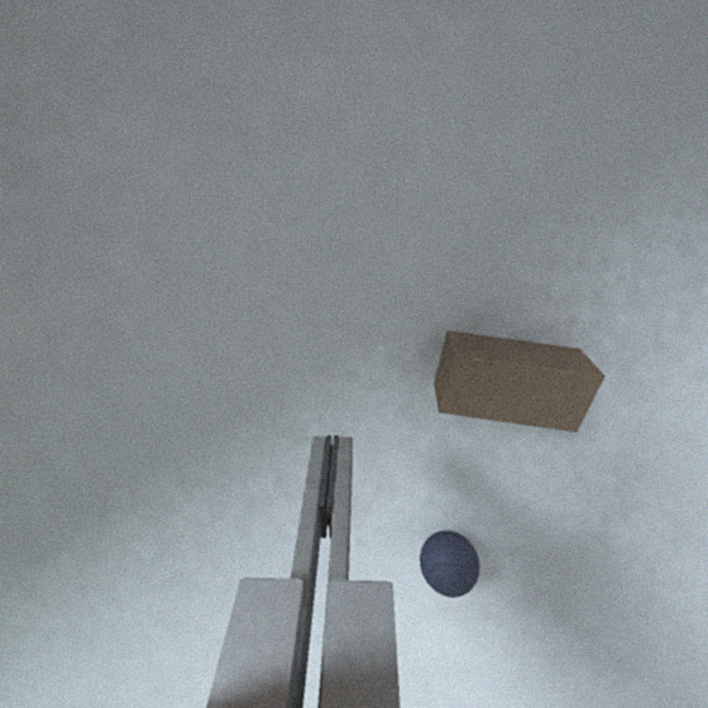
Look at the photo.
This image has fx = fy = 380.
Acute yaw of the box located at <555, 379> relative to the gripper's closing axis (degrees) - 6°
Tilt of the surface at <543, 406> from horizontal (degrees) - 0°
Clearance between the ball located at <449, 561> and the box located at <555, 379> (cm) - 11.5 cm
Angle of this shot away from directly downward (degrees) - 29°
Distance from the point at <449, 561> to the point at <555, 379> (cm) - 15.1 cm
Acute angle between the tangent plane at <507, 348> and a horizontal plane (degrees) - 90°
